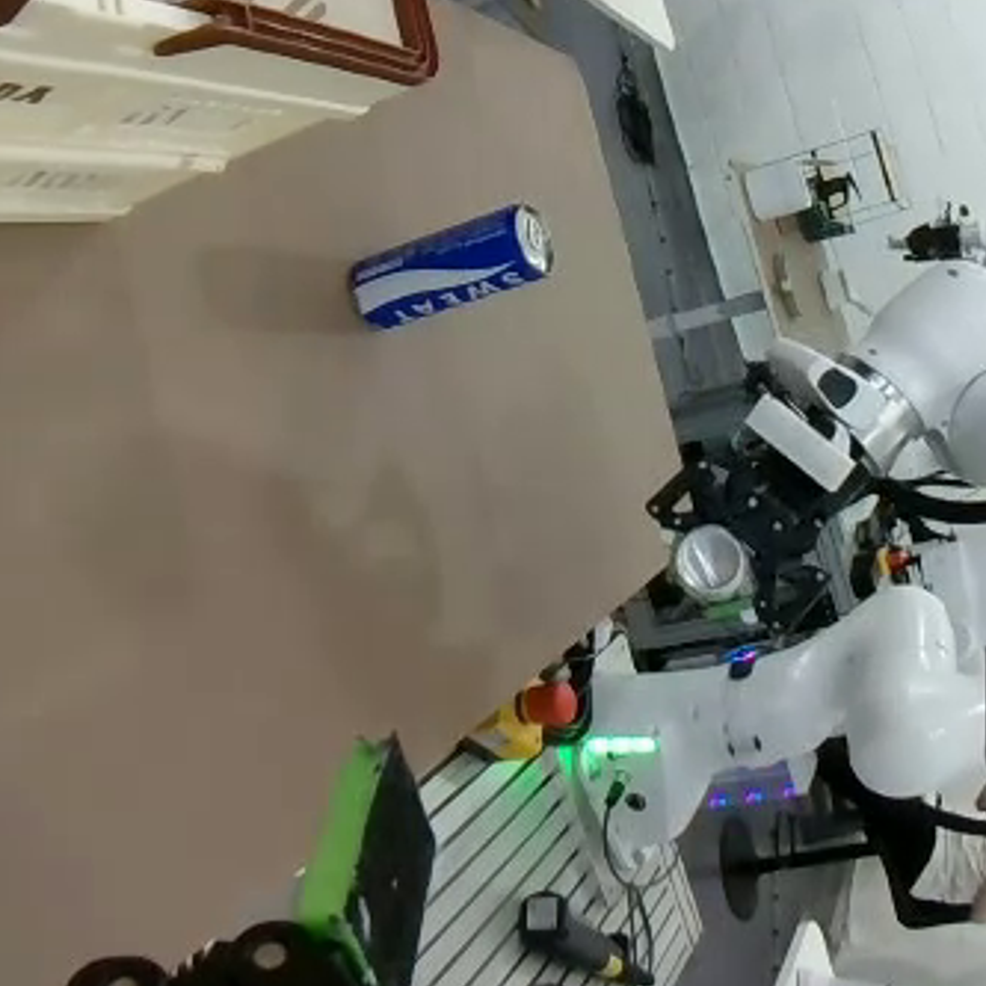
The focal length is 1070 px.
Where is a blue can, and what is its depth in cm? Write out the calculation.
Pixel: (445, 270)
Opposite edges: (356, 304), (545, 235)
Span in pixels = sqrt((545 - 356)^2 + (304 - 235)^2) = 201 px
Actual span ≈ 13.9 cm
Depth = focal length * actual span / span in pixels = 1070 * 13.9 / 201 = 74.0 cm
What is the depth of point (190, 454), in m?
0.53
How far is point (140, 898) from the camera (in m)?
0.41
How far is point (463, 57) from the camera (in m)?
1.01
